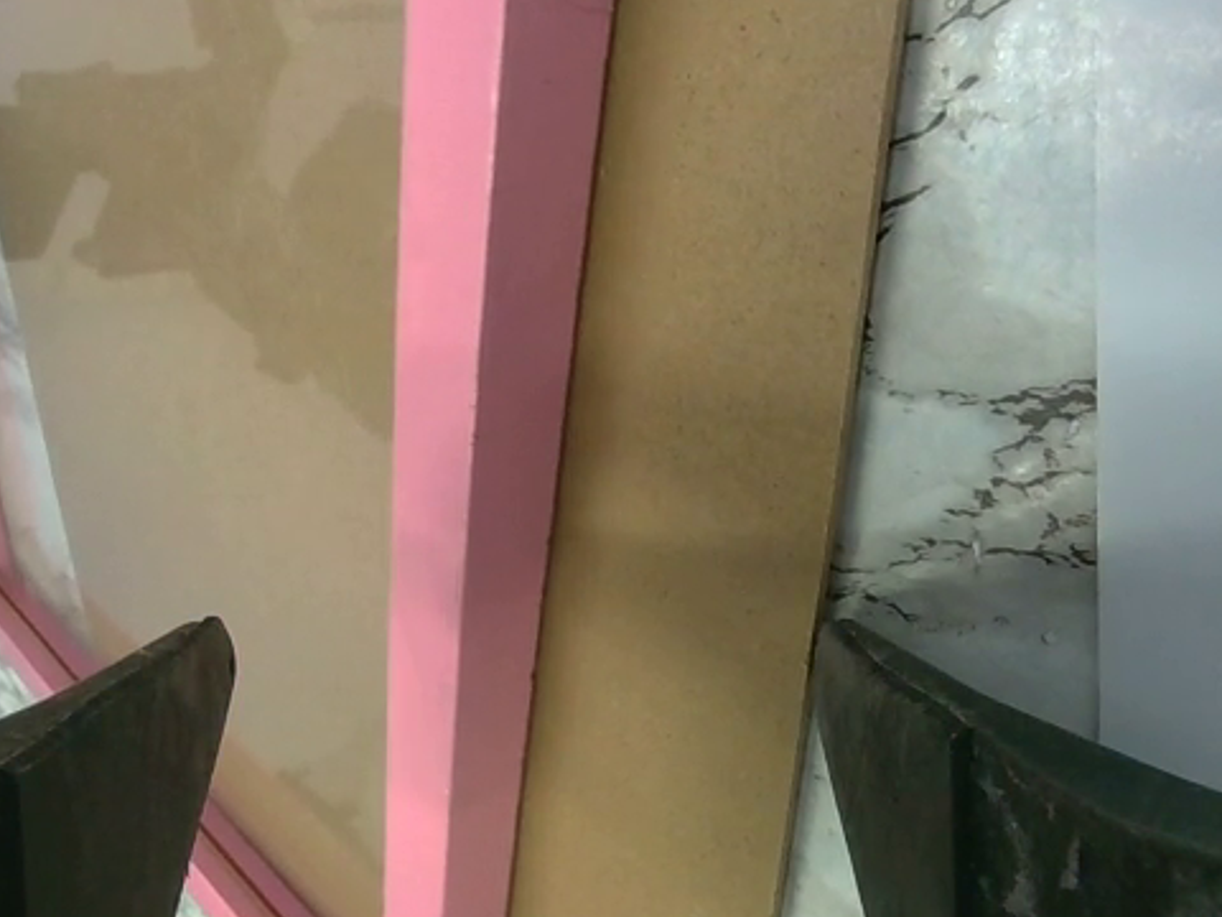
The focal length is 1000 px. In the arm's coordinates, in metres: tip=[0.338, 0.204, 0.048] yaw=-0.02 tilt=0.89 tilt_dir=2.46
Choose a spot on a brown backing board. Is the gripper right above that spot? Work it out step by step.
Brown backing board: pixel (762, 3)
Where the gripper would land: (654, 579)
Gap right in the picture: about 0.017 m
Gap up in the picture: about 0.086 m
Picture right, in the arm's axes = (cos(yaw), sin(yaw)) = (cos(-0.02), sin(-0.02)) = (1.000, -0.020)
Picture up, in the arm's axes = (-sin(yaw), cos(yaw)) = (0.020, 1.000)
Move = gap right * picture right + gap up * picture up = 0.017 * (1.000, -0.020) + 0.086 * (0.020, 1.000) = (0.019, 0.086) m
New position = tip + move = (0.338, 0.204) + (0.019, 0.086) = (0.357, 0.290) m
Distance to move = sqrt(0.019^2 + 0.086^2) = 0.088 m
Lined up (within 0.02 m)? 0.088 >= 0.02, so no
